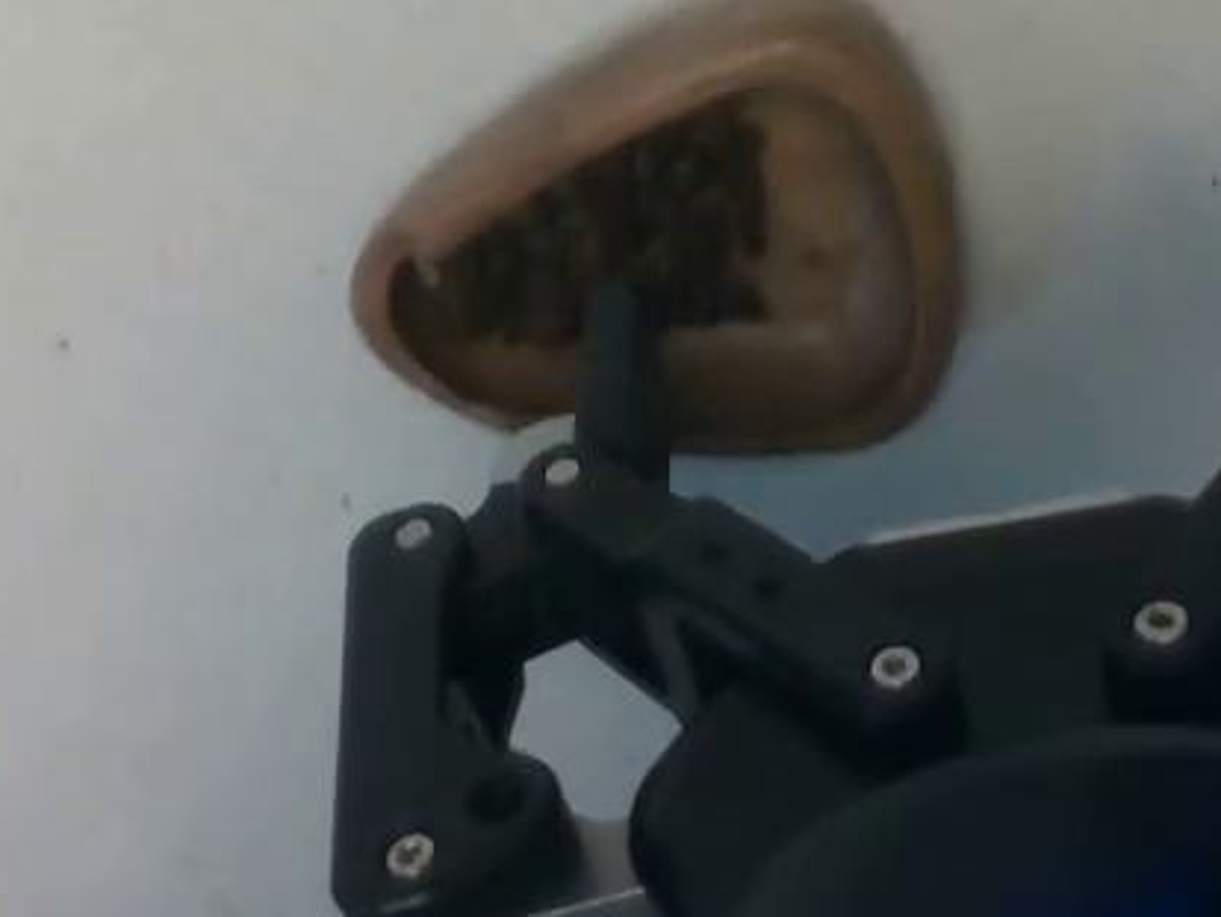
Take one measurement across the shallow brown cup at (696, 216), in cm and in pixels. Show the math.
Real size ~ 9.2 cm
Opposite edges: (381, 216), (959, 216)
Apparent size = 959 - 381 = 578 px
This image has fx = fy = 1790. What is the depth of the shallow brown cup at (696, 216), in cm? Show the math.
Distance from the camera = focal length * real size / apparent size = 1790 * 9.2 / 578 = 28.5 cm
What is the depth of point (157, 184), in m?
0.292
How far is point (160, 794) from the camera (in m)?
0.375
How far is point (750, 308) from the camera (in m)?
0.300
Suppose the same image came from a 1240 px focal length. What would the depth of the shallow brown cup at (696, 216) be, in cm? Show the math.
Distance from the camera = focal length * real size / apparent size = 1240 * 9.2 / 578 = 19.7 cm
